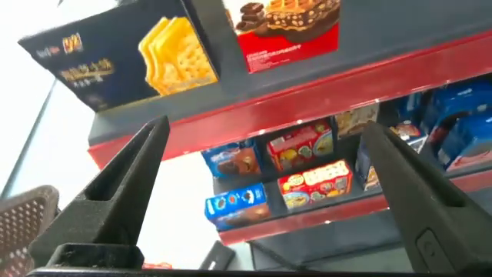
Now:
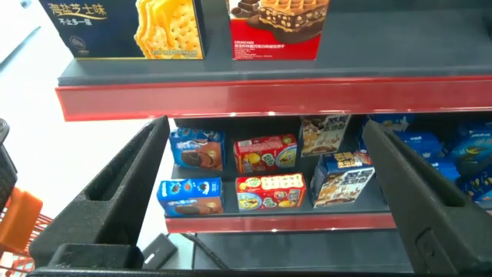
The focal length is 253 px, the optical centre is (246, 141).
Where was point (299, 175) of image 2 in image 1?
[342, 162]
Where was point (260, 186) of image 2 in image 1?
[304, 183]
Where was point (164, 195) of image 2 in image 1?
[212, 213]
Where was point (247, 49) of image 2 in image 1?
[261, 60]
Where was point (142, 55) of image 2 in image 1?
[157, 93]
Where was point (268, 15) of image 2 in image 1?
[276, 20]
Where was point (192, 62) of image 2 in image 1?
[208, 87]
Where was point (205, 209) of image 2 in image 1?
[255, 217]
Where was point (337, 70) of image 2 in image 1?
[365, 55]
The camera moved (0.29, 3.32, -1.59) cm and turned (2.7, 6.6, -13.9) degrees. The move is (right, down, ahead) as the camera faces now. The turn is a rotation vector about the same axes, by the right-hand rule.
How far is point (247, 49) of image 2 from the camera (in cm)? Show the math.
Match in image 1: (261, 60)
Lens distortion: small
With the camera's turn undone = (261, 60) rotated by (-2.7, -6.6, 13.9) degrees = (249, 76)
Disparity in y = 76 - 49 = 27 px
Pixels from centre = 76 - 141 = -65 px
Depth = (focal length * move down - pixels from centre * move ahead) / disparity = (253 * 3.32 - (-65) * (-1.59)) / 27 = (839.96 - 103.35) / 27 = 736.61 / 27 = 27.3 cm
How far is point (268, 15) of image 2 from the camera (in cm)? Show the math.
Match in image 1: (276, 20)
Lens distortion: small
With the camera's turn undone = (276, 20) rotated by (-2.7, -6.6, 13.9) degrees = (272, 43)
Disparity in y = 43 - 15 = 28 px
Pixels from centre = 43 - 141 = -98 px
Depth = (focal length * move down - pixels from centre * move ahead) / disparity = (253 * 3.32 - (-98) * (-1.59)) / 28 = (839.96 - 155.82) / 28 = 684.14 / 28 = 24.4 cm
